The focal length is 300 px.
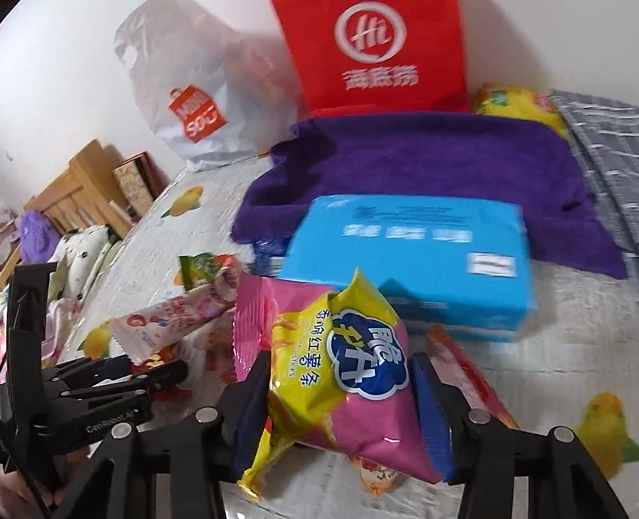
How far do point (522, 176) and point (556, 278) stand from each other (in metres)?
0.133

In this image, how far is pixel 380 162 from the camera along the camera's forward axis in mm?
343

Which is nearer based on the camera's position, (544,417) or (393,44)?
(544,417)

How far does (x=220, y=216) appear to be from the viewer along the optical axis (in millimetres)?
368

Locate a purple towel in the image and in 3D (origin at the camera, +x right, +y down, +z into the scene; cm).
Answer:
(434, 170), at (12.5, -10.0, 30.4)

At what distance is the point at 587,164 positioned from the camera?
229 millimetres

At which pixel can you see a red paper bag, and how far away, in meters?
[371,44], 0.299 meters

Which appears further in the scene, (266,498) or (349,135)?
(349,135)

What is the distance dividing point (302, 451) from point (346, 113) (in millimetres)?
402

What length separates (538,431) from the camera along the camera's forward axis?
0.122m

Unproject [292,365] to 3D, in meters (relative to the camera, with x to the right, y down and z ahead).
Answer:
(-0.010, 0.036, 0.098)

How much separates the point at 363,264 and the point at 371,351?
0.079 m

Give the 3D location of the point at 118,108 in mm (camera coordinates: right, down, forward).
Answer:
(-562, -427, 613)

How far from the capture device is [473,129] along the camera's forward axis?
1.052ft

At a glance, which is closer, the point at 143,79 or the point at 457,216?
the point at 457,216

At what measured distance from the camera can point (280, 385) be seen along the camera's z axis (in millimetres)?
94

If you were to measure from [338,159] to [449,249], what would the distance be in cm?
24.7

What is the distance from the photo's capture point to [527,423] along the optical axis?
0.423 ft

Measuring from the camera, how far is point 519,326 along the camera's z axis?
0.473 feet
